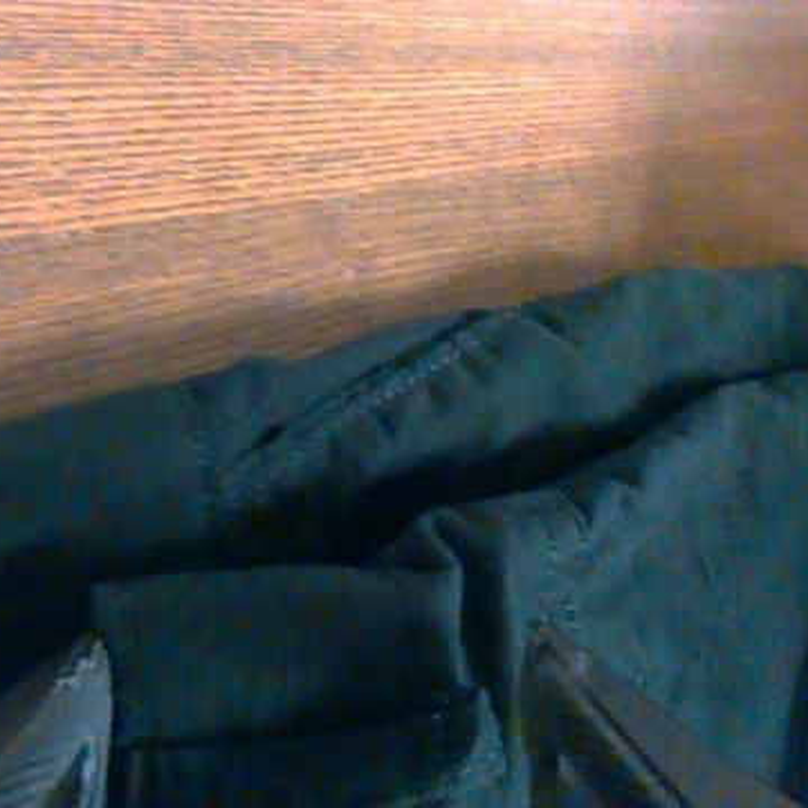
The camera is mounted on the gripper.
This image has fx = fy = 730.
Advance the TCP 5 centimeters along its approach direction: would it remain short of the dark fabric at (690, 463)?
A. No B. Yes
B.

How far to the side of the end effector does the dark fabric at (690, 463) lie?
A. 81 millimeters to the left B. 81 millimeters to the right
B.

